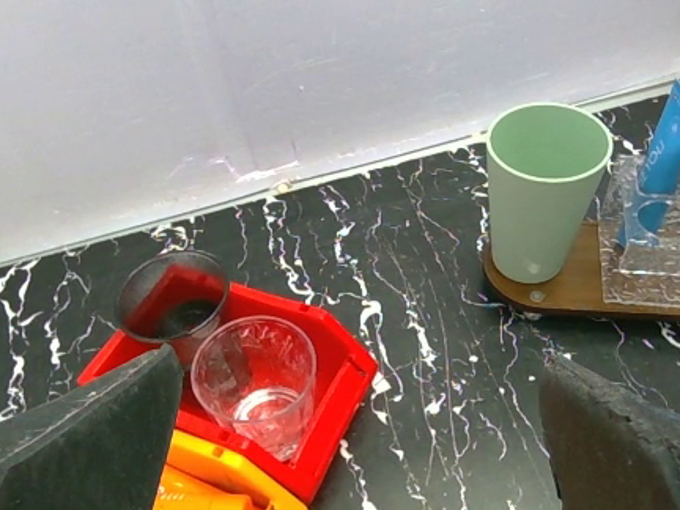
Operator: Looking at this photo, what's the depth of pixel (521,361)? Roughly is fine. Don't use digits.
Robot: Nineteen inches.
Operator: distance camera pixel (274,320)
Roughly is fine. Don't use digits.
Robot: Seventeen inches.
Operator: Can you tell how far pixel (214,255) is from the camera? Roughly is fine. Don't use digits.
Robot: Twenty-four inches.
Operator: Note to self: check how much farther pixel (214,197) is from the camera than pixel (208,378). Roughly is fine. Don't use digits.
Robot: Nine inches.
Operator: Length of the straight line joining pixel (208,378) and pixel (214,255)? Roughly is fine. Don't use digits.
Robot: Eight inches.
Operator: From where this photo was taken, how far away is pixel (290,214)? Roughly is fine. Don't use digits.
Robot: Twenty-five inches.
